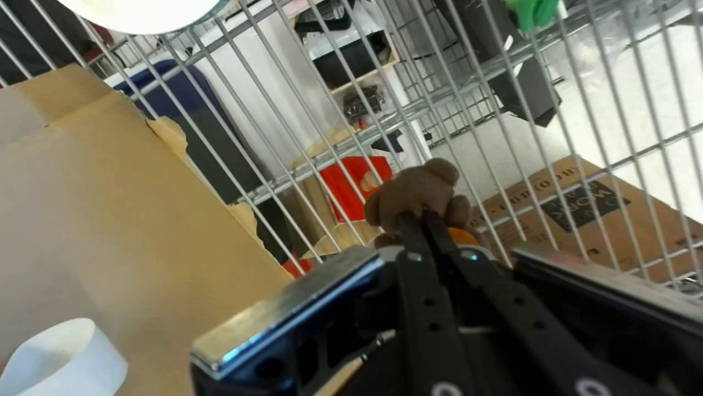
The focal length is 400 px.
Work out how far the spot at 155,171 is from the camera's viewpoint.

282 mm

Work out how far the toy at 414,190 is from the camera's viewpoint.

177 mm

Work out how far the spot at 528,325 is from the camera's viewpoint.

86 mm

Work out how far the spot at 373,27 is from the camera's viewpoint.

583 mm

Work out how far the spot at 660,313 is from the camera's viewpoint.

93 mm

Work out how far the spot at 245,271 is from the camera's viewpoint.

299 mm

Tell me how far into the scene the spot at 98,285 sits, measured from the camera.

229 mm

